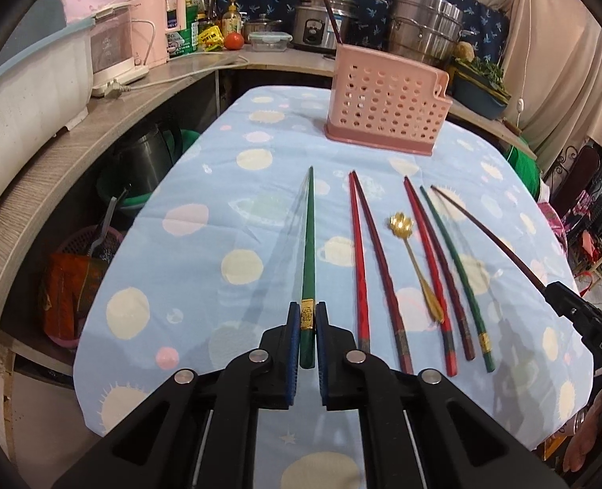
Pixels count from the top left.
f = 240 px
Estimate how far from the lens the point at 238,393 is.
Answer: About 5.8 cm.
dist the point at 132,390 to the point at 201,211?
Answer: About 18.1 cm.
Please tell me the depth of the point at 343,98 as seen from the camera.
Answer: About 29.1 cm.
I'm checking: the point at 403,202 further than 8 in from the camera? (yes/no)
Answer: Yes.
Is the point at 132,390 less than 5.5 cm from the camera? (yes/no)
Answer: No.
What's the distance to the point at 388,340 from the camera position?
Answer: About 17.1 cm.
